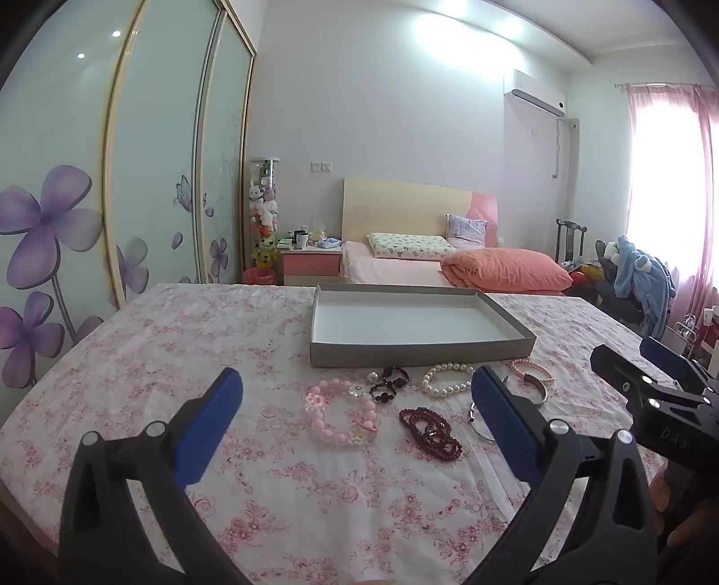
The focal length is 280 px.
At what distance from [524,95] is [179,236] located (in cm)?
327.4

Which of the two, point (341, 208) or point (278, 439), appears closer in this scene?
point (278, 439)

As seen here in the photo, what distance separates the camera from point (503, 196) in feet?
7.91

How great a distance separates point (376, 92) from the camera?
1.95 metres

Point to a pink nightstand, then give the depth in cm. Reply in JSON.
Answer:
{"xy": [310, 266], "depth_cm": 210.4}

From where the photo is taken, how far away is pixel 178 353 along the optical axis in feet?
1.02

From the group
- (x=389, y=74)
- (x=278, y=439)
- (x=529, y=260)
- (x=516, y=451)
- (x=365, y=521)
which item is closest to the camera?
(x=516, y=451)

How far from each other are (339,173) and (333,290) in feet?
6.48

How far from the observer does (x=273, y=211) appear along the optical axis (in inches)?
82.05

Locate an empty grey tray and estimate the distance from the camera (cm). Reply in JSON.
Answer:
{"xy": [417, 355], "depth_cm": 32.9}

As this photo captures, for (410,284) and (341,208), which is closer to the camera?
(410,284)

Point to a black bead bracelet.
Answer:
(388,383)

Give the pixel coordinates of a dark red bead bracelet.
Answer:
(428, 432)

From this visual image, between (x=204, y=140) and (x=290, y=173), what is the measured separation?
0.97 m

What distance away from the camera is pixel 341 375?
31.7 cm

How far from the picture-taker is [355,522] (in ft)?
0.48

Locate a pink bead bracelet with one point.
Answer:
(341, 412)

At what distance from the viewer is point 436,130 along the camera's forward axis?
83.58 inches

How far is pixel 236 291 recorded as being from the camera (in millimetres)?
526

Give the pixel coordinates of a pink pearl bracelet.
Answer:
(532, 371)

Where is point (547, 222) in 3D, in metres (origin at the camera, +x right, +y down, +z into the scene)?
(2.172, -0.826, 2.563)

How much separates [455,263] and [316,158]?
144.6 cm

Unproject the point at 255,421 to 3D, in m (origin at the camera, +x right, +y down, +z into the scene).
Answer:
(-0.099, 0.123, 0.233)
